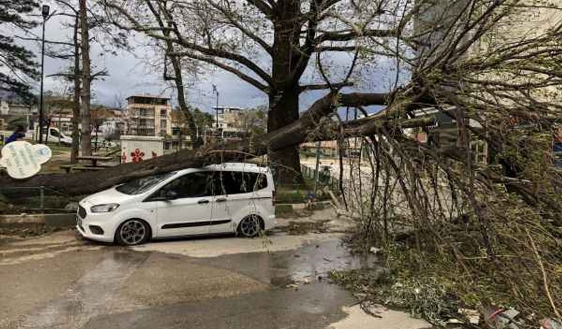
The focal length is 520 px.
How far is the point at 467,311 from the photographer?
6.26 m

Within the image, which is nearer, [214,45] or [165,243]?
[165,243]

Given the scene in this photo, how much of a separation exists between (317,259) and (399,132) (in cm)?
289

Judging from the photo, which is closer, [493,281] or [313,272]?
[493,281]

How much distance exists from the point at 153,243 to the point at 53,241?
1939mm

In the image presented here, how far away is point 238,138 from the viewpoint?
39.3 feet

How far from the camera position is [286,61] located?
59.5 ft

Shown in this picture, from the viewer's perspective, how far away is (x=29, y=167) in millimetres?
12453

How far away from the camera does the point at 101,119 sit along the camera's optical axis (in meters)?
65.4

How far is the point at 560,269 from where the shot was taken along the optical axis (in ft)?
16.5

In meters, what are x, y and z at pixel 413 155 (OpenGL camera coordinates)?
(1.89, 0.13, -7.44)

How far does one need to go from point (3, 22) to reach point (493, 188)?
24.8 metres

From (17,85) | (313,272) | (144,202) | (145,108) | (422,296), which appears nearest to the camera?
(422,296)

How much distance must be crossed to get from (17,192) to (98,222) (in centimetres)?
397

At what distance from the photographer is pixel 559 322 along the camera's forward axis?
15.4ft

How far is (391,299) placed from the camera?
6.80 m

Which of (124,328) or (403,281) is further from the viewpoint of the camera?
(403,281)

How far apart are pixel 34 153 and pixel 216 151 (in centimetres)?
485

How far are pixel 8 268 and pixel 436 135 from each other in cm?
694

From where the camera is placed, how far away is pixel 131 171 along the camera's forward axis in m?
11.9

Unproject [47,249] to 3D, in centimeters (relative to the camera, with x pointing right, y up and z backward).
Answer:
(-424, -154, -945)

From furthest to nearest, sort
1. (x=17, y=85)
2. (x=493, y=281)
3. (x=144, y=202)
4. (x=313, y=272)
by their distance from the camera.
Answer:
(x=17, y=85) → (x=144, y=202) → (x=313, y=272) → (x=493, y=281)

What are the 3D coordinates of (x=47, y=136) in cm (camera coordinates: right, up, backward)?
(-2524, 300, -5619)
